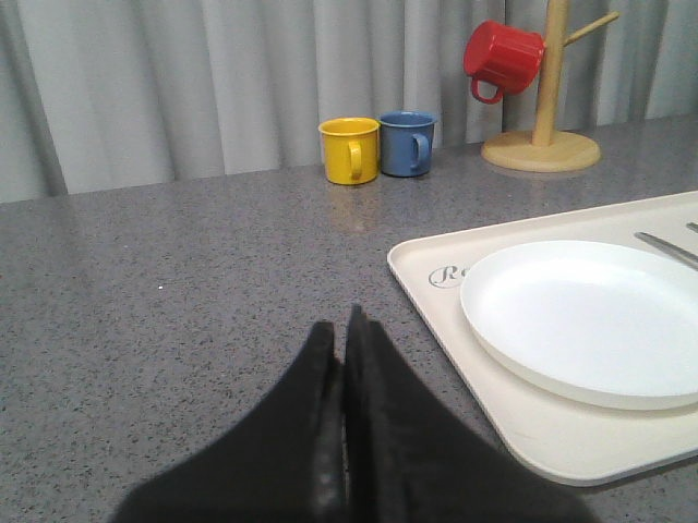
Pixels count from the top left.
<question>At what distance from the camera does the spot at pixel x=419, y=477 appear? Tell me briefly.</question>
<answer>Around 6.3 cm.</answer>
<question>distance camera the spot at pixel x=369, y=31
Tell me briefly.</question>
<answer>Roughly 70.2 cm.</answer>
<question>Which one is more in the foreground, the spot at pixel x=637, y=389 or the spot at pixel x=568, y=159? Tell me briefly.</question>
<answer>The spot at pixel x=637, y=389, it seems.</answer>
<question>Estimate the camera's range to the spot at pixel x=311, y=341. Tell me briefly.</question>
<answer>The depth is 11.1 cm.</answer>
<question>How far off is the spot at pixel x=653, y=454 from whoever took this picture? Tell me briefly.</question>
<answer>The spot at pixel x=653, y=454 sits about 27.8 cm away.</answer>
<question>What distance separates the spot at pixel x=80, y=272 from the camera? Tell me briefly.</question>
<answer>Close to 50.3 cm.</answer>
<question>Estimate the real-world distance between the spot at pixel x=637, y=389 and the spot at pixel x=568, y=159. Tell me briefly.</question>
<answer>Looks like 40.9 cm.</answer>
